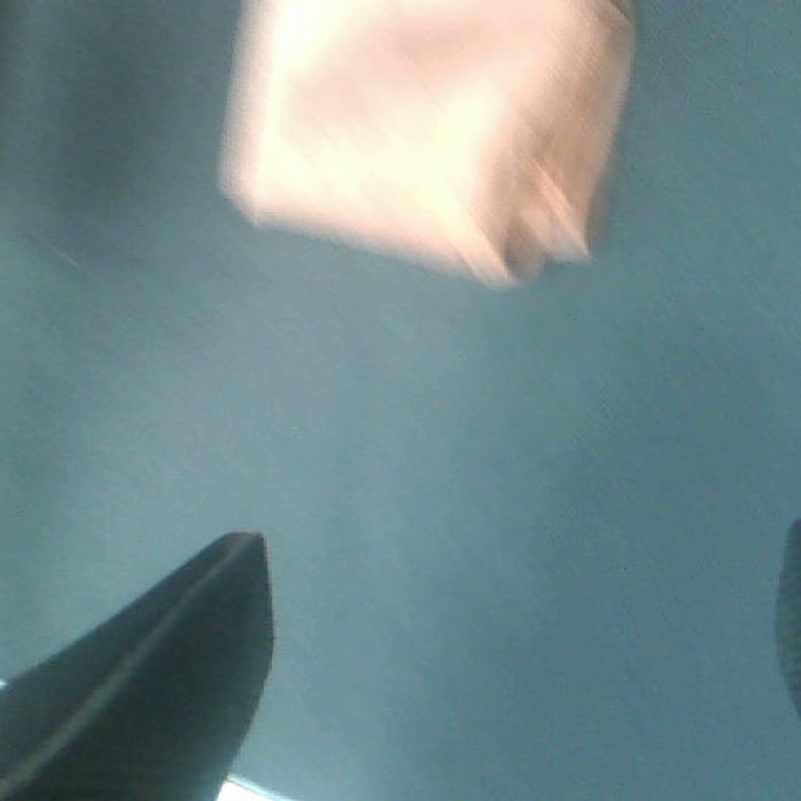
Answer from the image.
1. Quick sanity check: is the towel at (x=429, y=132) closer than 20 cm to the end effector tips?
no
